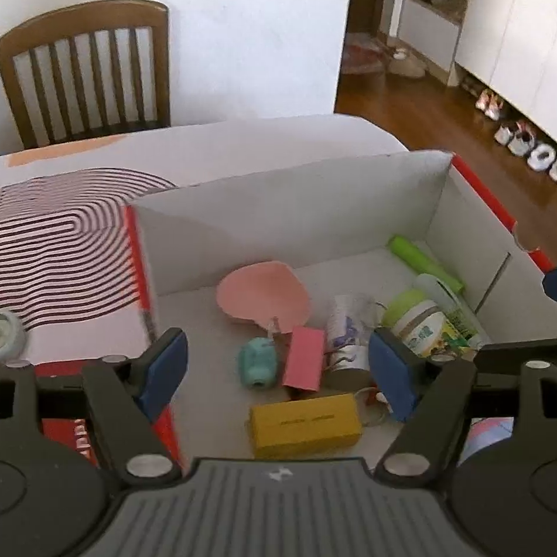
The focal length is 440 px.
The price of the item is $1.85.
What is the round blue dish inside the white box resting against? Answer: The rounded dish-like object in the white box is pink, not blue.
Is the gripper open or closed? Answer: The gripper is open, with its two fingers spread apart.
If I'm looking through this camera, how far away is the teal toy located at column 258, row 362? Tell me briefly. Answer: 11.9 inches.
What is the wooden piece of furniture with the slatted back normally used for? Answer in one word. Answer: Sitting
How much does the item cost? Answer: It costs $1.85.
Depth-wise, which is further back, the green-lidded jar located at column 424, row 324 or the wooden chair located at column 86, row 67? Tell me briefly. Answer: The wooden chair is more distant.
